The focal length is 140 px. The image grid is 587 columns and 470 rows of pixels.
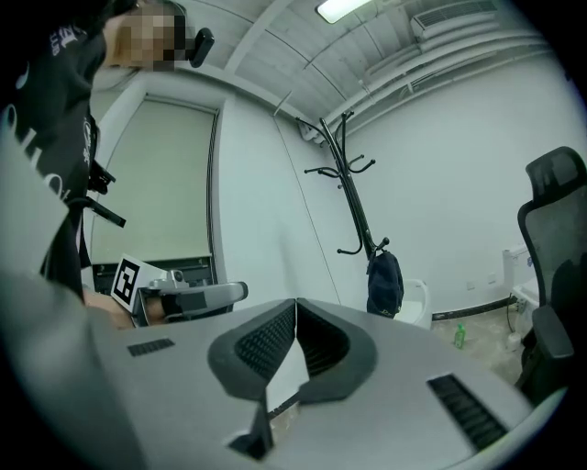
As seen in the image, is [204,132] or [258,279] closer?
[258,279]

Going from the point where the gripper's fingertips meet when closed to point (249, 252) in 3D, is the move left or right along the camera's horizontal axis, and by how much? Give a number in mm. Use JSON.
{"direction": "left", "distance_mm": 255}

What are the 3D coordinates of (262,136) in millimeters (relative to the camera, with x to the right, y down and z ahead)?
(-304, -913, 1147)

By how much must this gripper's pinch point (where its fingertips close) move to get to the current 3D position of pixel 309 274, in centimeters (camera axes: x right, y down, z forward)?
(12.1, 27.0, 93.7)

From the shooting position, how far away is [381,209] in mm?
1467

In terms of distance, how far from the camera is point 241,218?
31.83 inches

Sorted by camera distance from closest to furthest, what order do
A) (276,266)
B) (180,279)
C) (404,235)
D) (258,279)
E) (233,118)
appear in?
(180,279) < (258,279) < (276,266) < (233,118) < (404,235)

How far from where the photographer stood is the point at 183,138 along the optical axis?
819 mm

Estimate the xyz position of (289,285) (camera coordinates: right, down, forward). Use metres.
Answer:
(-0.036, 0.361, 0.897)

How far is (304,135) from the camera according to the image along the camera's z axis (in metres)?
1.639

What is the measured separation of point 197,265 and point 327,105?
2354mm

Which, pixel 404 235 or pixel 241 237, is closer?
pixel 241 237

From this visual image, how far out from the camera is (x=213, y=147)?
0.975 m

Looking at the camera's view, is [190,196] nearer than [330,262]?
Yes

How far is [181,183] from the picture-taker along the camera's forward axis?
2.523 feet

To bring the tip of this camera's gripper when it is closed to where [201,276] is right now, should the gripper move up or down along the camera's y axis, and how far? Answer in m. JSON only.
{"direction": "down", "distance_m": 0.236}

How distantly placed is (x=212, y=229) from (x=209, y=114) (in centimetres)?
122.9

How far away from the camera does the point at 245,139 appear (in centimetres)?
99.8

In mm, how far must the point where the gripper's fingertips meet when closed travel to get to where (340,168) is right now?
611

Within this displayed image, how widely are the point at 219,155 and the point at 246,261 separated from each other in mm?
729

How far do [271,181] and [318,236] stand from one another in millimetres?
627

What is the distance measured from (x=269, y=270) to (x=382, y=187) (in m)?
1.538

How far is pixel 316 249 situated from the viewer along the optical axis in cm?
118.1

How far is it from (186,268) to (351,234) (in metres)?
1.727

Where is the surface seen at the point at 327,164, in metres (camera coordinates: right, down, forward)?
(0.492, -1.004, 1.910)

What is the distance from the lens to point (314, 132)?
5.108 feet

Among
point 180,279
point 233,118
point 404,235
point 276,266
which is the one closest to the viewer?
point 180,279
